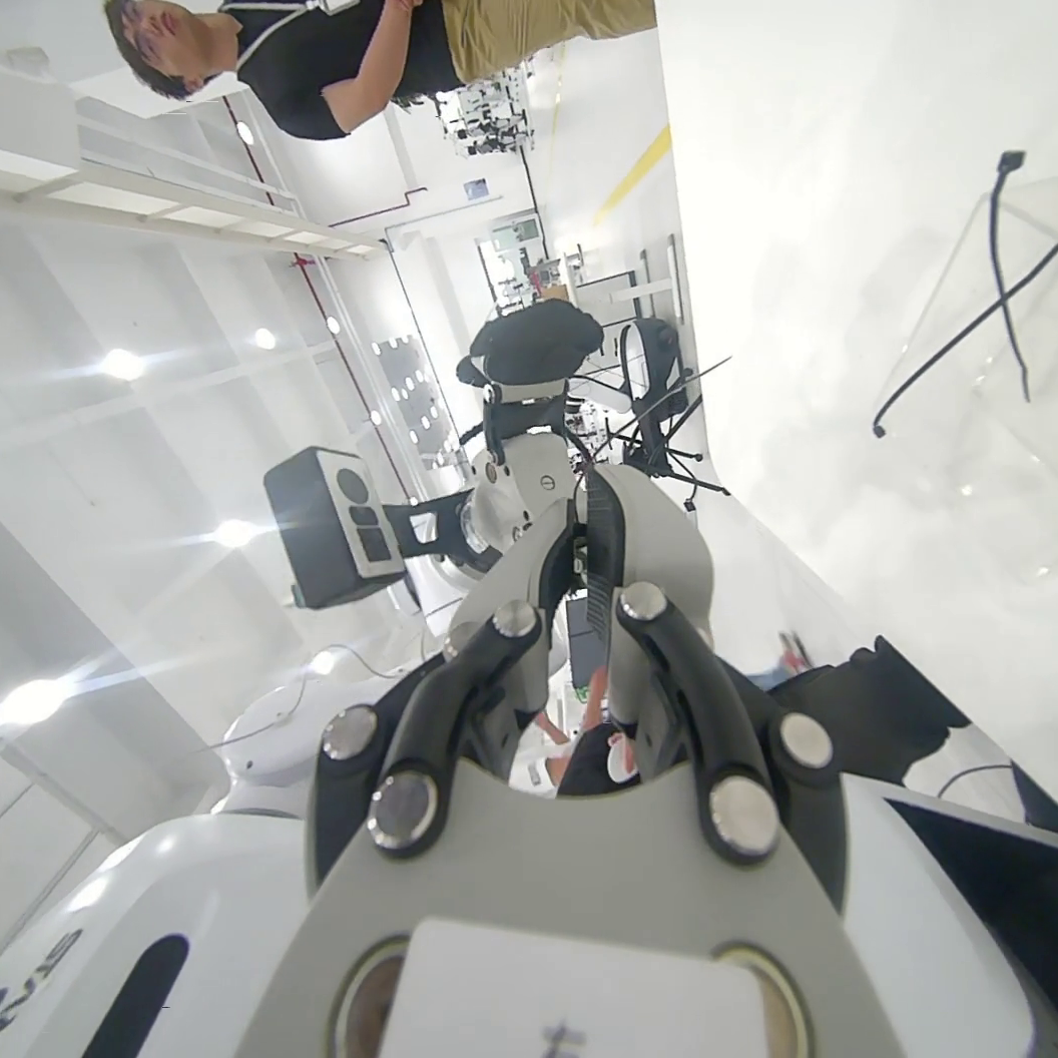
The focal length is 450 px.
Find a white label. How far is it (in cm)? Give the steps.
Location: (479, 990)
Endpoints: (399, 988), (758, 988)
Apparent size = 758 - 399 = 359 px
Actual size ≈ 3.7 cm
Depth = focal length × actual size / apparent size = 450 × 3.7 / 359 = 4.6 cm
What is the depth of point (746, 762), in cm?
6.2
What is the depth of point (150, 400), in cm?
386.4
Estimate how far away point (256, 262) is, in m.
5.436
